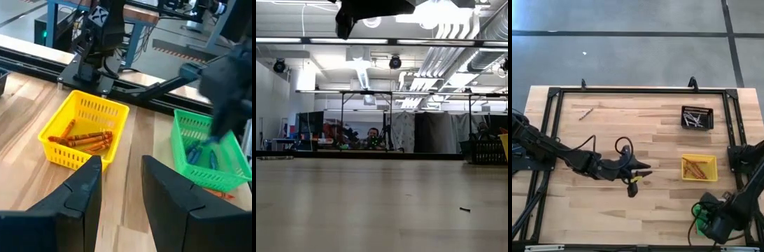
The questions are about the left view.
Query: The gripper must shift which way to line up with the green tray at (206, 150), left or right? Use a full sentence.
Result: To line up with the green tray at (206, 150), the gripper must shift right.
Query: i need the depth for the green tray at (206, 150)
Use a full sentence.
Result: Seen from the camera, the green tray at (206, 150) lies at a depth of 464 mm.
